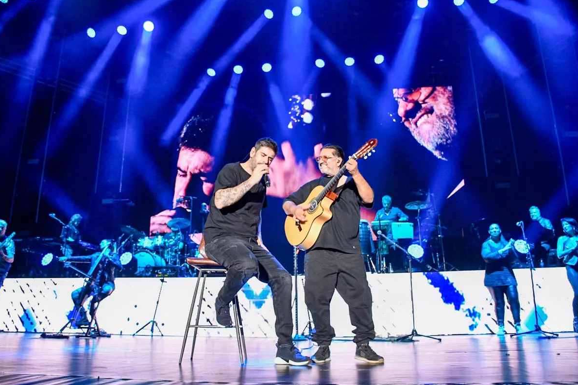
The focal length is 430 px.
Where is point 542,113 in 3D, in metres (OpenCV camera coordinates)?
(5.32, -1.65, 9.03)

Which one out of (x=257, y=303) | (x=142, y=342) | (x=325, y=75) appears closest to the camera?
(x=142, y=342)

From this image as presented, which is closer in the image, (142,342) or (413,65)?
(142,342)

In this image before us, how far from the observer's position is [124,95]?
10.3 metres

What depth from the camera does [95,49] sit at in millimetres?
9163

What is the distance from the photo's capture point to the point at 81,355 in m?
3.35

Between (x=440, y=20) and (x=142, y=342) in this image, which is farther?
(x=440, y=20)

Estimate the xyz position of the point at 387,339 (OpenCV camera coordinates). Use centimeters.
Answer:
(120, 178, 522)

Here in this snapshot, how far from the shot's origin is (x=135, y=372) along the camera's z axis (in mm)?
2360

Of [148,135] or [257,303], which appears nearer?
[257,303]

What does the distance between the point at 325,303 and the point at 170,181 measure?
26.2 ft

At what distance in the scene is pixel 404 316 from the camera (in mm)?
5766

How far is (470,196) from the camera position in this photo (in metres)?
9.22

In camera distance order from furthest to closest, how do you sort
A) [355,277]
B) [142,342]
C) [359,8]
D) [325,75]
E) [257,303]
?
[325,75], [359,8], [257,303], [142,342], [355,277]

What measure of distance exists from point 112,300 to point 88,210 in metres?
4.25

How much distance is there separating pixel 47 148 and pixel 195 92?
139 inches

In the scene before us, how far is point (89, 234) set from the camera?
9954 mm

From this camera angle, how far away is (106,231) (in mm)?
9977

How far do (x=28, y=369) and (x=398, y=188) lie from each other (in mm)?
8077

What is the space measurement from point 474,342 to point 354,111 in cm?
625

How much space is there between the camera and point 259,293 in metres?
6.05

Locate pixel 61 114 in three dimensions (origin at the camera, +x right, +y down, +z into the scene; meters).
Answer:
(-5.15, -1.76, 9.76)

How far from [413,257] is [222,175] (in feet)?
22.1
